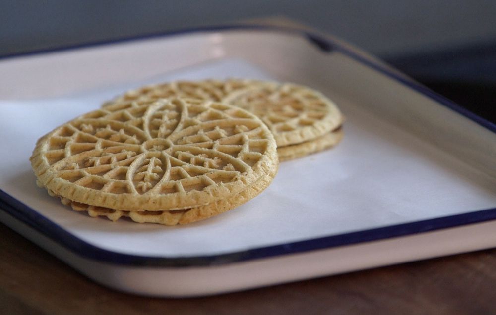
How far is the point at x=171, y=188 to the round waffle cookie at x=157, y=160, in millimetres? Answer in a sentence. The real-world distance between the point at x=171, y=188 and the round waffle cookie at x=157, y=160 is approximately 24 mm.
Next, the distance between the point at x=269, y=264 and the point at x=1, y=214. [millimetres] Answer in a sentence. The distance separating the point at x=269, y=264 and the point at x=1, y=214 is roughly 117 mm.
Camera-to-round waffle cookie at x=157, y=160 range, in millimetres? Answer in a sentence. From the lens, the round waffle cookie at x=157, y=160 is about 467 mm away.
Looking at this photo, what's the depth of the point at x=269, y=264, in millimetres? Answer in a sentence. The point at x=269, y=264 sits 408 mm from the camera.
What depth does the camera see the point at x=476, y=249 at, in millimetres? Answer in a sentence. Measured from the camera, the point at x=476, y=249 is 438 mm away.
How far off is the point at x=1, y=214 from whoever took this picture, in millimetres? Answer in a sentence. The point at x=1, y=214 is at a depth of 451 mm.
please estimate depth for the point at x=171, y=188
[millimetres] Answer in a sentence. Looking through the camera, the point at x=171, y=188 is about 447 mm away.
